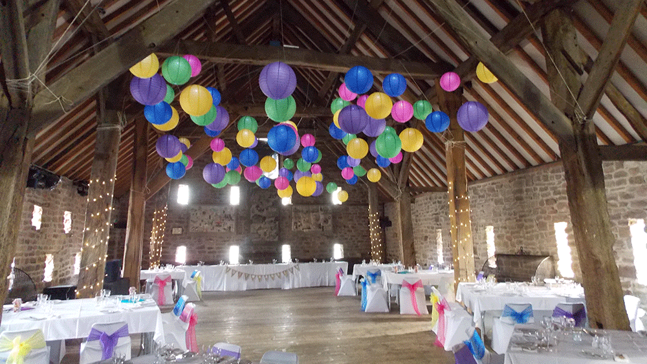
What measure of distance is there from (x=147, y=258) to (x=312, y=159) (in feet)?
24.0

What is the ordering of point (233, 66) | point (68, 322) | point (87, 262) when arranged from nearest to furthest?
point (68, 322) < point (87, 262) < point (233, 66)

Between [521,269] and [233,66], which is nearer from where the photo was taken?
[521,269]

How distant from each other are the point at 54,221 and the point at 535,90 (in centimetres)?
897

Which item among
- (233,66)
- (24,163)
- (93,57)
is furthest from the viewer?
(233,66)

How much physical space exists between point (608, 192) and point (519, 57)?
2.57 m

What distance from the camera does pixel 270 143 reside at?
496 cm

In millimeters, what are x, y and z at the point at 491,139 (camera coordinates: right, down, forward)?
(3436, -874, 7070)

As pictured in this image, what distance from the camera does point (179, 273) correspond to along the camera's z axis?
8.10 m

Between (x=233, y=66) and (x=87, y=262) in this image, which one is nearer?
(x=87, y=262)

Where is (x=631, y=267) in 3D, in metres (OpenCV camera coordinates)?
(4.44, 1.24, 4.98)

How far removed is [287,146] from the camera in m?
4.88

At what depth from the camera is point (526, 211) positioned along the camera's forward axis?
23.4 ft

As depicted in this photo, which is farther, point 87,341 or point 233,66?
point 233,66

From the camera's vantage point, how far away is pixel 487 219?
8289 millimetres

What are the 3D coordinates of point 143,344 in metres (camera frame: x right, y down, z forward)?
(-2.03, 1.83, 3.90)

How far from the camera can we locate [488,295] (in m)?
4.35

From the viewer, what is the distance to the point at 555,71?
357 centimetres

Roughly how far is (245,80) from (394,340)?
26.0ft

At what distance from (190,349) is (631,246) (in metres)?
6.14

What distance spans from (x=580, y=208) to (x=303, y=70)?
8254 mm

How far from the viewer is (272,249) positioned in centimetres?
1238

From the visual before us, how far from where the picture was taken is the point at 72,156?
691 cm
